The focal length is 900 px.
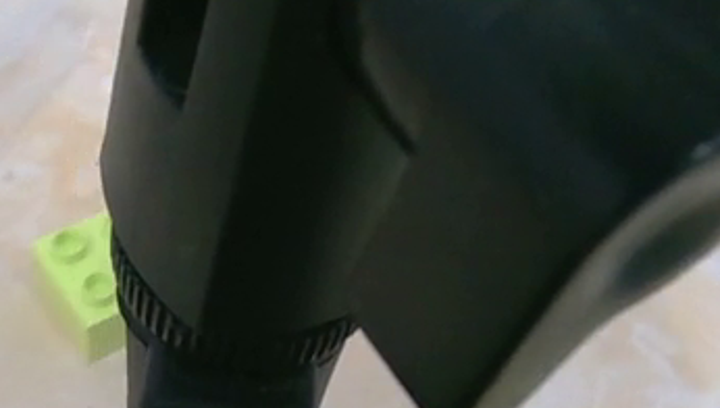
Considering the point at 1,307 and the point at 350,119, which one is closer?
the point at 350,119

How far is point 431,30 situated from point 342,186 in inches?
0.74

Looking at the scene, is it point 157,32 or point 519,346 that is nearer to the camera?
point 519,346

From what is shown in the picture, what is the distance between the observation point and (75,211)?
26.8 centimetres

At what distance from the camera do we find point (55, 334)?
0.238 metres

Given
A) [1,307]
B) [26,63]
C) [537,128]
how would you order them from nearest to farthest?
1. [537,128]
2. [1,307]
3. [26,63]

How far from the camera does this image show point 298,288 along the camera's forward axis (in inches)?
3.15

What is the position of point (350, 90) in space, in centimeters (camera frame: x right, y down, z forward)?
(-0.1, -0.8, 6.8)

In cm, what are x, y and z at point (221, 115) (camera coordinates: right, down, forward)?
(-1.1, -0.7, 7.1)

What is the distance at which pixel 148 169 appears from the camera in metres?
0.080

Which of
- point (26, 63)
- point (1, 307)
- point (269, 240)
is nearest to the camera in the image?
point (269, 240)

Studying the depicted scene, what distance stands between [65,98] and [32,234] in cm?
5.8

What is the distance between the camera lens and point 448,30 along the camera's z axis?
0.187 ft

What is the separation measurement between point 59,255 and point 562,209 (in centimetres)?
20.2

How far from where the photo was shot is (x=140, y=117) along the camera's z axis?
3.13 inches

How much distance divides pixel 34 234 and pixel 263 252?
20.2 cm

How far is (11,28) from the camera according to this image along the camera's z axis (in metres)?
0.313

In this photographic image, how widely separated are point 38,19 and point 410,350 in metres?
0.292

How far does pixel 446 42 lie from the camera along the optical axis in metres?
0.057

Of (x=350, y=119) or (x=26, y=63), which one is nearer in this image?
(x=350, y=119)

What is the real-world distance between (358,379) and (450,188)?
0.204 metres

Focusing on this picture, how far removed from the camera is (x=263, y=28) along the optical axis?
65 mm

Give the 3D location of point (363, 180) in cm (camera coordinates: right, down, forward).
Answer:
(0.0, -0.2, 7.3)
